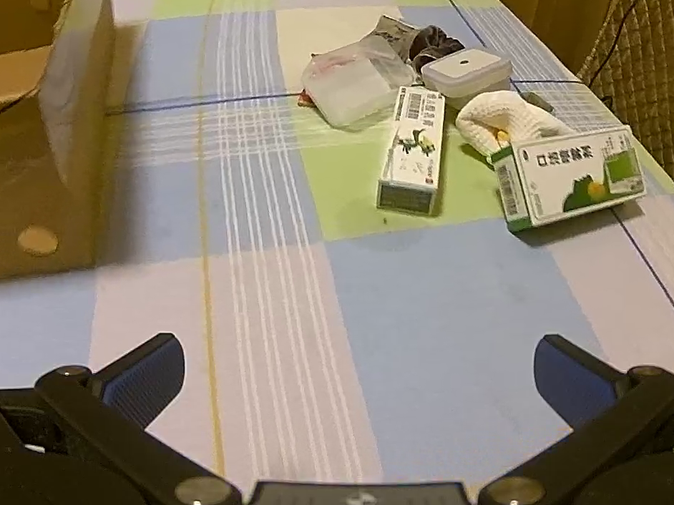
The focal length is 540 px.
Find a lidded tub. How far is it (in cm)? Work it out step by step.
Pixel: (466, 69)
Opposite edges: (433, 90), (507, 59)
Apparent size = sqrt((507 - 433)^2 + (90 - 59)^2) = 80 px
Real size: about 6.8 cm
Depth = focal length * real size / apparent size = 540 * 6.8 / 80 = 45.9 cm
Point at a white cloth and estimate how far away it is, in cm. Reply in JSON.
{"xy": [506, 121], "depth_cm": 39.7}
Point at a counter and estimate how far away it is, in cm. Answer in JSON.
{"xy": [260, 270], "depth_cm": 32.4}
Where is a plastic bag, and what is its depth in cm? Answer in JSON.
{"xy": [348, 86], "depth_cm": 45.6}
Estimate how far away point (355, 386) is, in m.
0.273
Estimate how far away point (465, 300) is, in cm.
32.1
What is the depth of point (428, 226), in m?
0.364
